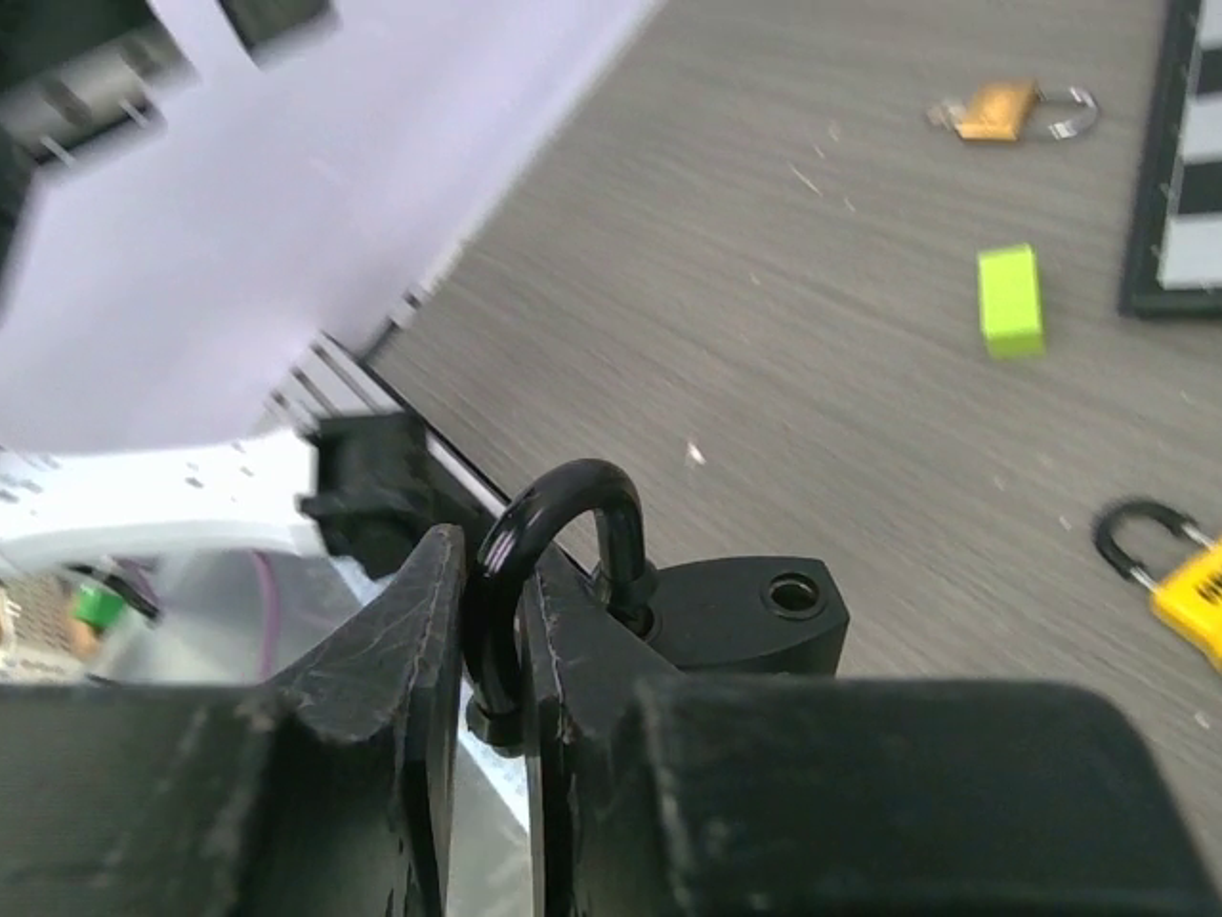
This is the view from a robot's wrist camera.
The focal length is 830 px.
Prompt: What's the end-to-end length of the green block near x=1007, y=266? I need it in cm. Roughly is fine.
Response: 6 cm or so.

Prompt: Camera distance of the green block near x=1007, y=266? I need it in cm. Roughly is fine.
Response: Its depth is about 42 cm.

